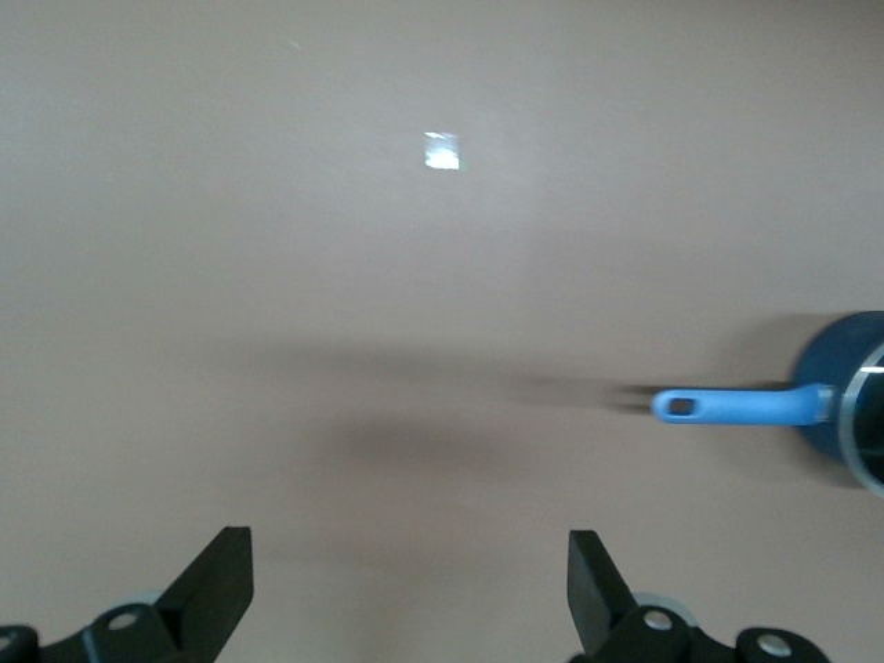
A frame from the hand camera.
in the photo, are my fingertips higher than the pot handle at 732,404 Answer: No.
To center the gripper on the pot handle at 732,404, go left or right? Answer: To reach the pot handle at 732,404, the hand has to go right.
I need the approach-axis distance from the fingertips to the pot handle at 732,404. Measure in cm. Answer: The along-axis distance from the fingertips to the pot handle at 732,404 works out to 27.7 centimeters.
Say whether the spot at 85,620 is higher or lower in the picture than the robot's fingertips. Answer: The spot at 85,620 is lower in the picture.
